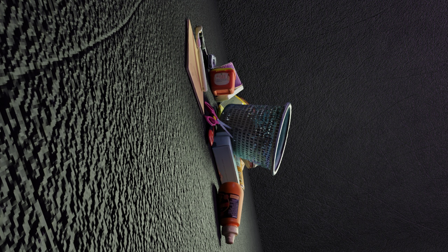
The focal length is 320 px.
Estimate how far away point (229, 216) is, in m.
0.76
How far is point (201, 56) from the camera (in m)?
0.83
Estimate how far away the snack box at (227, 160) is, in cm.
92.8
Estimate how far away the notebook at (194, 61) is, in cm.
80.6
